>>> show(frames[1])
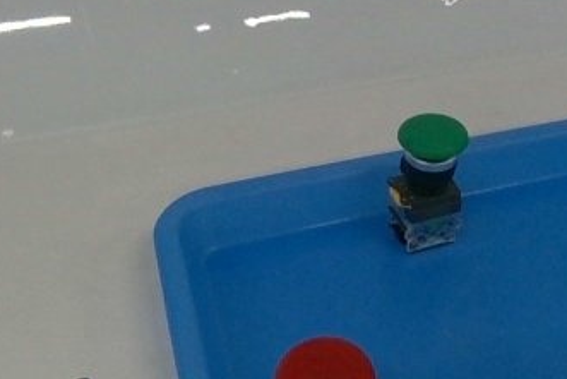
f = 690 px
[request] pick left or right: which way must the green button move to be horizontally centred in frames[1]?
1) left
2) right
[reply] 1
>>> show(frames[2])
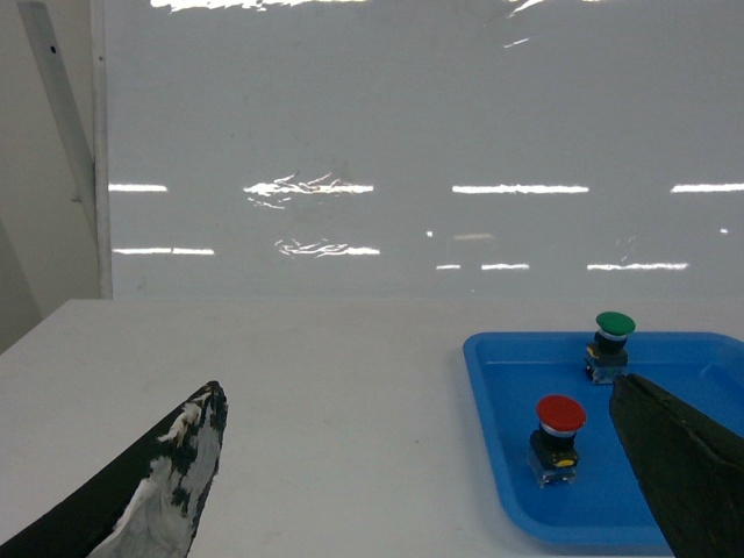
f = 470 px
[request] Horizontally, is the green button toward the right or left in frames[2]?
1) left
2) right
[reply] 2
